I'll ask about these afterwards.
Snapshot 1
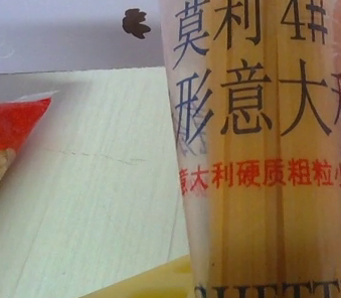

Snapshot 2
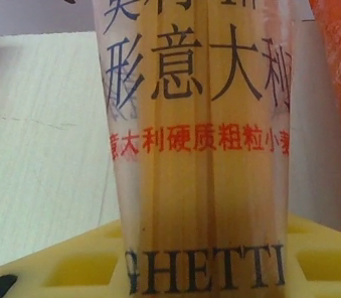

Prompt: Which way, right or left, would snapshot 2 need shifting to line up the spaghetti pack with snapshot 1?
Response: Right.

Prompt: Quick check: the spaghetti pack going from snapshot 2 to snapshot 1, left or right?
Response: Right.

